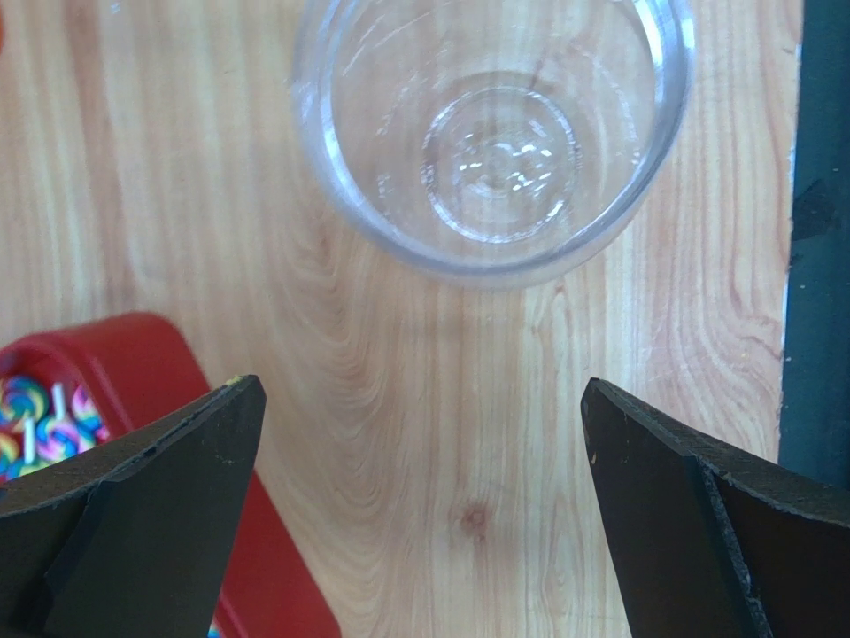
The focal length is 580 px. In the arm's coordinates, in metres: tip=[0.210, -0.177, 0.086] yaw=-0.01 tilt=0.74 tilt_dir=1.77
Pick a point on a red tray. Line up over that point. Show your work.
Red tray: pixel (123, 355)
Spot straight below the gripper: (461, 343)
Offset right in the image ~ -0.117 m
Offset up in the image ~ -0.002 m
Image right, in the arm's axes = (cos(yaw), sin(yaw)) = (cos(-0.01), sin(-0.01)) = (1.000, -0.010)
Image up, in the arm's axes = (-sin(yaw), cos(yaw)) = (0.010, 1.000)
Move = offset right * image right + offset up * image up = -0.117 * (1.000, -0.010) + (-0.002) * (0.010, 1.000) = (-0.117, -0.001) m
Target = tip + move = (0.210, -0.177) + (-0.117, -0.001) = (0.093, -0.178) m
Distance to move = sqrt((-0.117)**2 + (-0.001)**2) = 0.117 m
Lined up already (within 0.02 m)? 0.117 >= 0.02, so no
